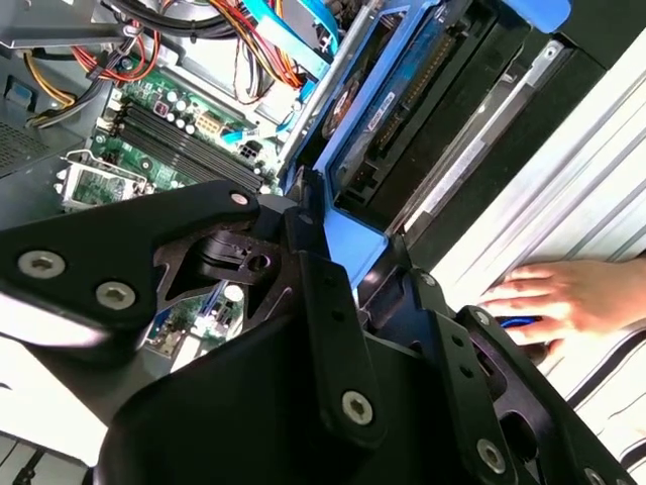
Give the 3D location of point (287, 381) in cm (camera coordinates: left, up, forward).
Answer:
(0.6, -2.5, 7.0)

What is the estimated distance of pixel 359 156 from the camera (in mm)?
149

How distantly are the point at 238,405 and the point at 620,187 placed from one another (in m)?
0.438

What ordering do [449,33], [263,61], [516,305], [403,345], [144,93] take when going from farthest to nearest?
[516,305] → [144,93] → [263,61] → [449,33] → [403,345]

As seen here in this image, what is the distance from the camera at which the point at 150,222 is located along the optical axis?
84 mm

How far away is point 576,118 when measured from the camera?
351 mm

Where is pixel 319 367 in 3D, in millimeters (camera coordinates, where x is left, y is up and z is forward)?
(0, -21, 67)

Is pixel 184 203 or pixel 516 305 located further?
pixel 516 305

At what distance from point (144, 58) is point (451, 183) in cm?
27.6

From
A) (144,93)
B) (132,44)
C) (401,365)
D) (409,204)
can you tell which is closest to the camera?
(401,365)

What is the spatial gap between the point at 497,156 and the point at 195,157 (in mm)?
260

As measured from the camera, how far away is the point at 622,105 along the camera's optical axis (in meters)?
0.344

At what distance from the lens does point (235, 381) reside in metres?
0.066

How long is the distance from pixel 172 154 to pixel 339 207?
261mm

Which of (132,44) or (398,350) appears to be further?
(132,44)

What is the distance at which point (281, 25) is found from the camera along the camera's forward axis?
0.551 feet

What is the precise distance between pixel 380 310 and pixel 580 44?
147 millimetres

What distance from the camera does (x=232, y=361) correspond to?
0.069m

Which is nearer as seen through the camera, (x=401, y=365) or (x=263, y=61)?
(x=401, y=365)

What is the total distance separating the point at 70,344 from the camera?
6.1 cm

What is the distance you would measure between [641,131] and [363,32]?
0.310m

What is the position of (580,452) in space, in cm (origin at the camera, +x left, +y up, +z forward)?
(-5.5, -4.5, 8.4)

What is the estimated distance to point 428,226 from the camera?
0.214 m
